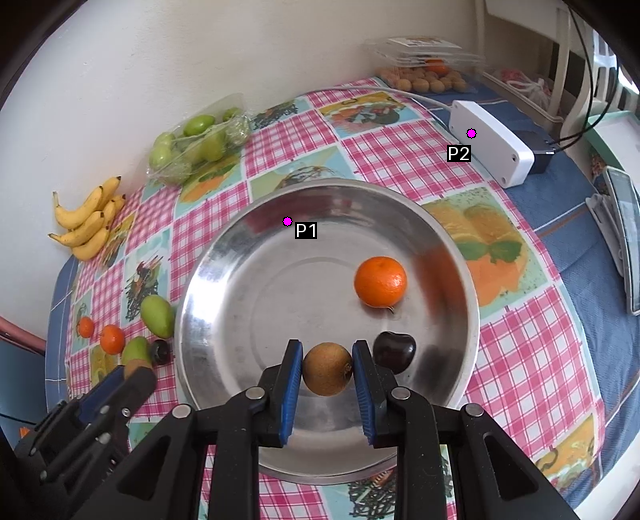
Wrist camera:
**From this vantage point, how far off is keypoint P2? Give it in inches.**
8.0 inches

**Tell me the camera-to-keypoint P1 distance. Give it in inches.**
8.8 inches

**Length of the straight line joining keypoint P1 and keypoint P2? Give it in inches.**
9.0 inches

